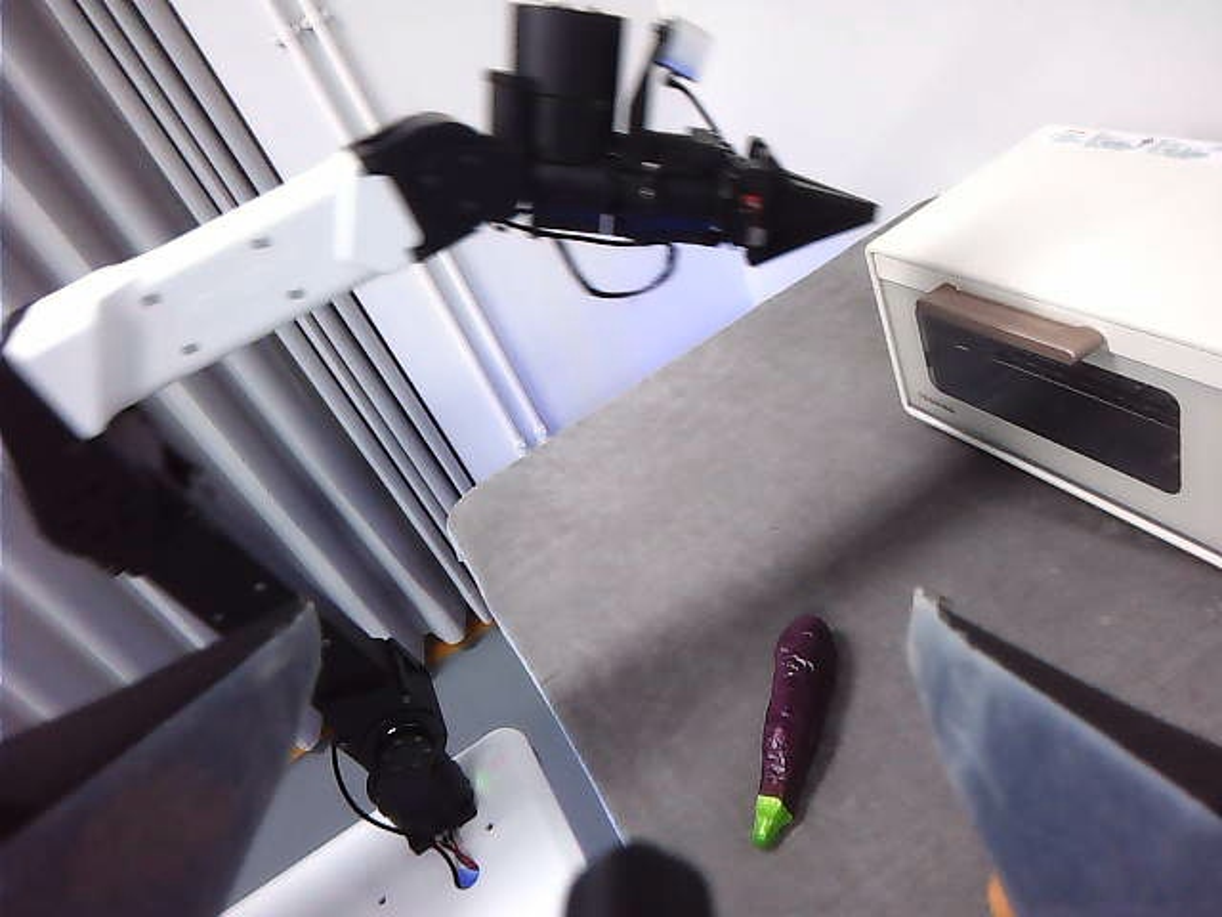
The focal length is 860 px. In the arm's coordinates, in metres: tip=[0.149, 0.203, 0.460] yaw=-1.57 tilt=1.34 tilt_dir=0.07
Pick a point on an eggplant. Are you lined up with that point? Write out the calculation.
Eggplant: pixel (791, 723)
Going straight down, the gripper lands: below the image
Offset right in the image ≈ 0.022 m
Offset up in the image ≈ -0.025 m, after correcting for the viewing angle (in raw pixels, the point is above the landing spot)
Image right, in the arm's axes = (cos(yaw), sin(yaw)) = (cos(-1.57), sin(-1.57)) = (0.001, -1.000)
Image up, in the arm's axes = (-sin(yaw), cos(yaw)) = (1.000, 0.001)
Move = offset right × image right + offset up × image up = 0.022 × (0.001, -1.000) + (-0.025) × (1.000, 0.001) = (-0.025, -0.022) m
New position = tip + move = (0.149, 0.203) + (-0.025, -0.022) = (0.124, 0.181) m
Length of the move = √((-0.025)² + (-0.022)²) = 0.033 m
Lined up (within 0.02 m)? 0.033 ≥ 0.02, so no
